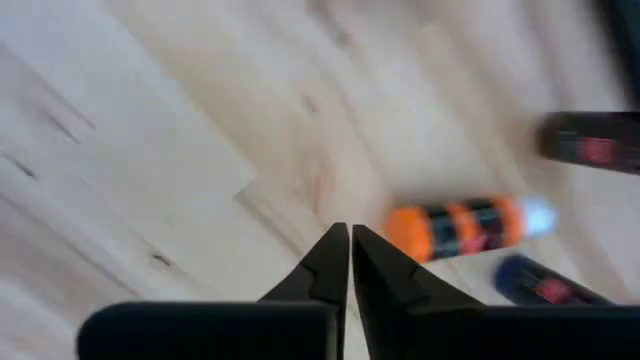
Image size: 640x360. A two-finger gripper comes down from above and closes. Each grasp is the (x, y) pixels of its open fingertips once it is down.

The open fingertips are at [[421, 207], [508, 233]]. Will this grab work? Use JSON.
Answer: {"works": false, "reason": "too_narrow"}

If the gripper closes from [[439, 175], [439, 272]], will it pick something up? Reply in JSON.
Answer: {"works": true}

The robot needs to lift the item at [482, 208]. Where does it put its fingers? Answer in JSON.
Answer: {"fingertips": [[457, 272], [477, 166]]}

